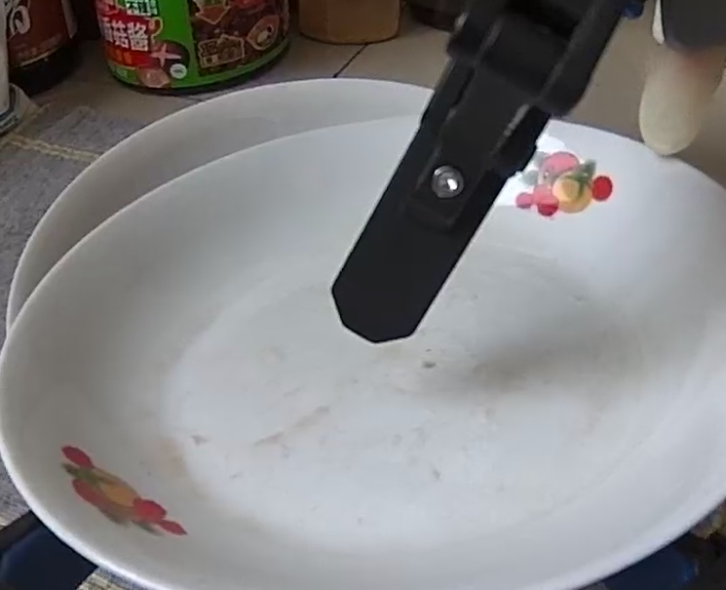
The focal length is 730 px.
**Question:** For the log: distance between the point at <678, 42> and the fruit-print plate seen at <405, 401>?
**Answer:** 4.3 inches

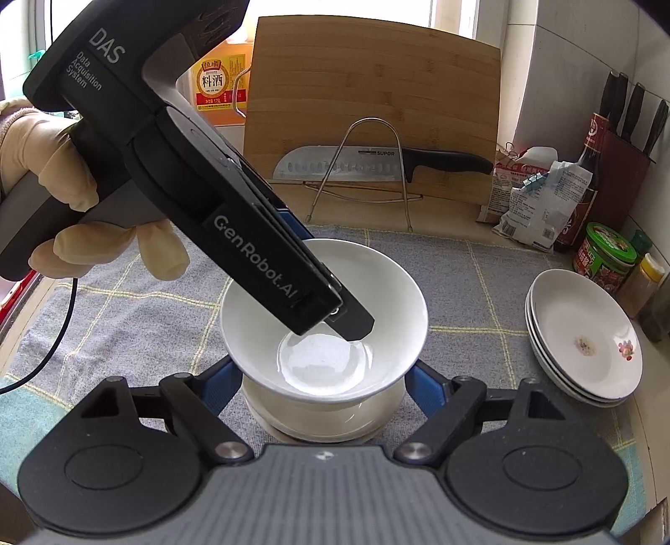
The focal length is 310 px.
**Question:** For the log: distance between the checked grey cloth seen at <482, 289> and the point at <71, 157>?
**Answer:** 15.3 inches

